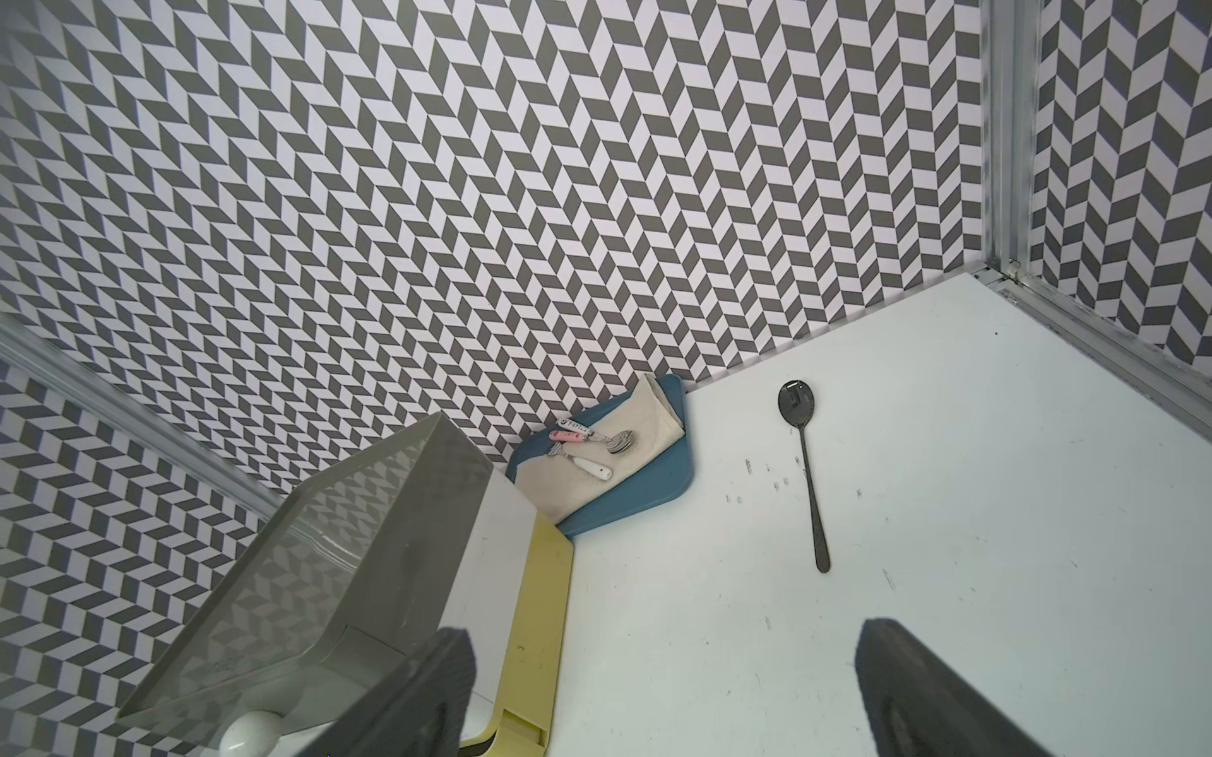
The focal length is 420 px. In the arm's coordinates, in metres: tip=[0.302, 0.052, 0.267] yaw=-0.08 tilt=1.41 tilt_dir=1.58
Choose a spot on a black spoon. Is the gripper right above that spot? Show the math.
Black spoon: at (797, 404)
Spot straight below the gripper: below the picture
Offset right in the picture ≈ 0.064 m
Offset up in the picture ≈ 0.323 m
Picture right, in the arm's axes = (cos(yaw), sin(yaw)) = (cos(-0.08), sin(-0.08)) = (0.997, -0.080)
Picture up, in the arm's axes = (-sin(yaw), cos(yaw)) = (0.080, 0.997)
Move = offset right × picture right + offset up × picture up = 0.064 × (0.997, -0.080) + 0.323 × (0.080, 0.997) = (0.090, 0.317) m
Goal = tip + move = (0.302, 0.052) + (0.090, 0.317) = (0.392, 0.369) m
Length of the move = √(0.090² + 0.317²) = 0.330 m
Lined up (within 0.02 m)? 0.330 ≥ 0.02, so no
